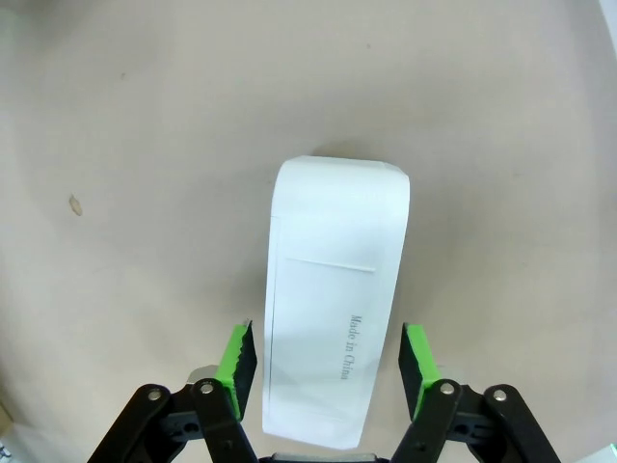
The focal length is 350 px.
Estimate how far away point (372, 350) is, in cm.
12.6
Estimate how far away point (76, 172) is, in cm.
20.4
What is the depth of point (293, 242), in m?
0.12
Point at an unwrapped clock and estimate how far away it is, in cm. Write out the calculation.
Location: (335, 317)
Edges: (265, 297), (391, 308)
Apparent size = sqrt((391 - 265)**2 + (308 - 297)**2) = 126 px
True size ~ 4.6 cm
Depth = focal length * true size / apparent size = 350 * 4.6 / 126 = 12.8 cm
